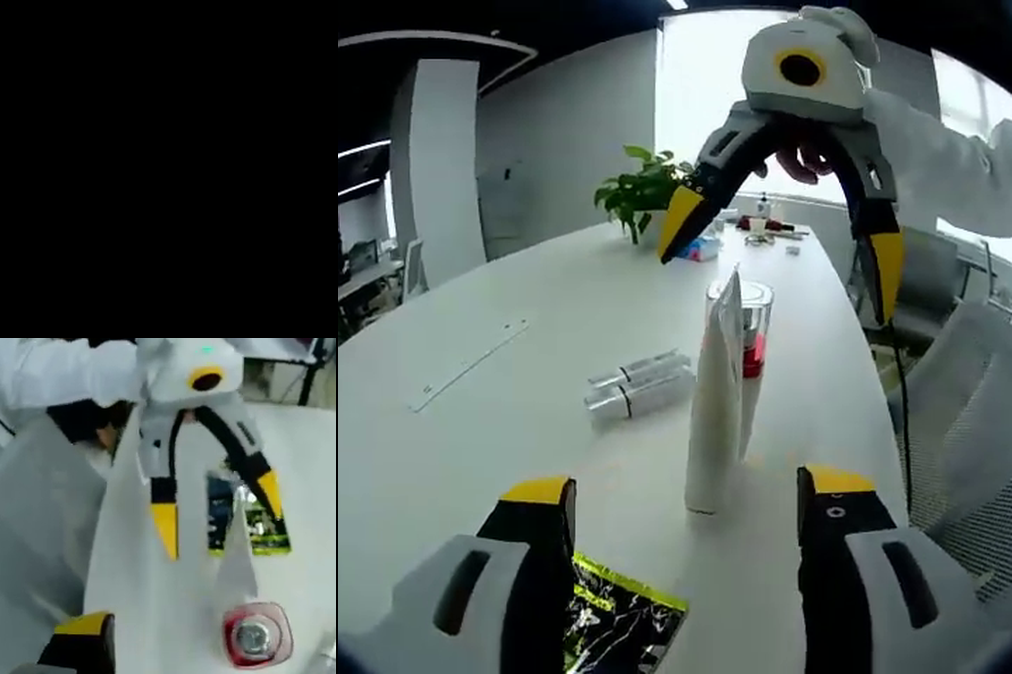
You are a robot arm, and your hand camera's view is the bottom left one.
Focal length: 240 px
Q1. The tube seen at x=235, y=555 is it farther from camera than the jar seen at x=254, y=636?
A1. yes

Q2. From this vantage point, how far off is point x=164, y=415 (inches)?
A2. 7.9 in

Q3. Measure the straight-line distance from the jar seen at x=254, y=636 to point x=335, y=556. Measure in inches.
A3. 10.4 in

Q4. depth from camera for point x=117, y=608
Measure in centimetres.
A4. 29.1 cm

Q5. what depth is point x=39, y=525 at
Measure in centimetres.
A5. 31.4 cm

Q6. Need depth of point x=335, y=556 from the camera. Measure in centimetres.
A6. 28.6 cm

